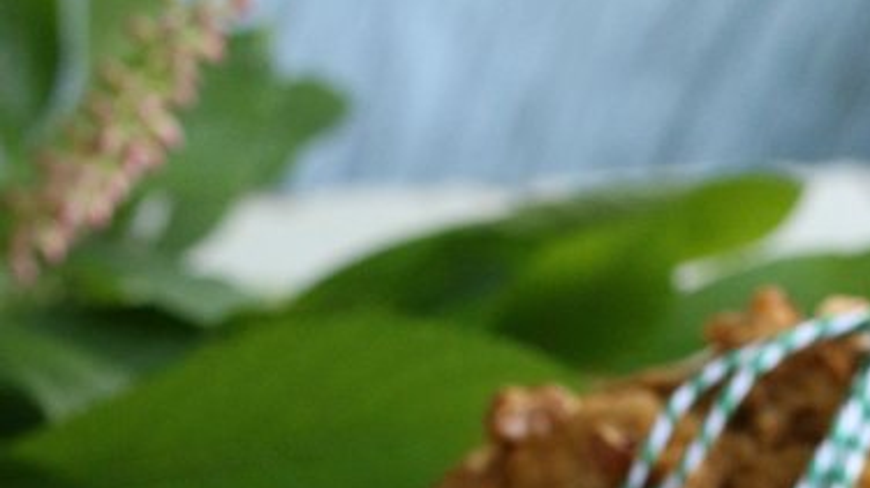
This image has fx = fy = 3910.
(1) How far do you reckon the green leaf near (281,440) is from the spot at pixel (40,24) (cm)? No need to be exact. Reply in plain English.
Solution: Best guess: 14 cm.
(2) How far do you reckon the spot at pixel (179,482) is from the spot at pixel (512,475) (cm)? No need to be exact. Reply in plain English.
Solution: Best guess: 6 cm.
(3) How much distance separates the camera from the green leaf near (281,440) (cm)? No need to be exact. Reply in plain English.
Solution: Around 52 cm.
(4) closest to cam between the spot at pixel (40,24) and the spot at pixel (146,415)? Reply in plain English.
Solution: The spot at pixel (146,415) is nearer the lens.
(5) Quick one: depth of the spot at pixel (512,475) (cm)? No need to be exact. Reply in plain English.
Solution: Roughly 48 cm from the viewpoint.
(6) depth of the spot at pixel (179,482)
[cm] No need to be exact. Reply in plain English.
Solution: 52 cm from the camera.
